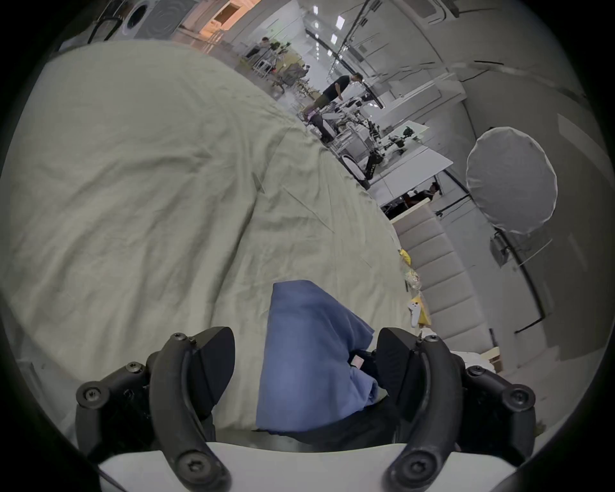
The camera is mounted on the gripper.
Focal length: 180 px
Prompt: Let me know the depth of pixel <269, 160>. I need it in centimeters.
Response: 36.5 centimeters, roughly.

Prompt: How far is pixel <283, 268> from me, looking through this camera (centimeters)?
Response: It's 25.0 centimeters away.

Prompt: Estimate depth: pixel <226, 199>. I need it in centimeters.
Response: Looks like 22.3 centimeters.

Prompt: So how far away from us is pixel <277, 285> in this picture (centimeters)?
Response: The depth is 22.3 centimeters.

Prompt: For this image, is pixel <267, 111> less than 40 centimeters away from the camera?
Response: no

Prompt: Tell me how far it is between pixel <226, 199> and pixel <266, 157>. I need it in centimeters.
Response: Roughly 19.0 centimeters.

